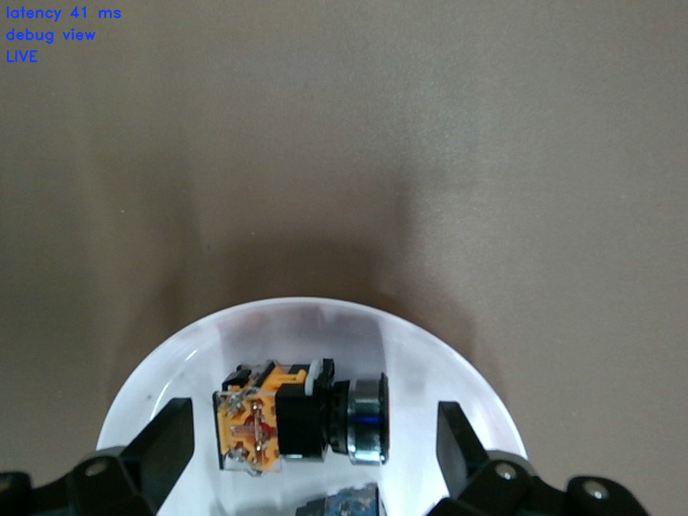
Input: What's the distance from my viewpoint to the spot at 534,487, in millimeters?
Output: 101 mm.
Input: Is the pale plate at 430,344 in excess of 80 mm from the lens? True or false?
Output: True.
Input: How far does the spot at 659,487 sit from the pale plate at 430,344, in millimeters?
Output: 131 mm.
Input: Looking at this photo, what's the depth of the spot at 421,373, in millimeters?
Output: 173 mm.
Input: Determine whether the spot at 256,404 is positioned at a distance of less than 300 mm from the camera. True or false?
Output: True.
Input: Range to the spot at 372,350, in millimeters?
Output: 171 mm.
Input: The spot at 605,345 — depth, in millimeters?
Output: 177 mm.
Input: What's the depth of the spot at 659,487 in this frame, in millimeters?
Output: 186 mm.
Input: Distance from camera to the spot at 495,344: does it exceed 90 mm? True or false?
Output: True.
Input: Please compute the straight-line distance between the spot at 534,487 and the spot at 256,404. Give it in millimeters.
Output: 99 mm.
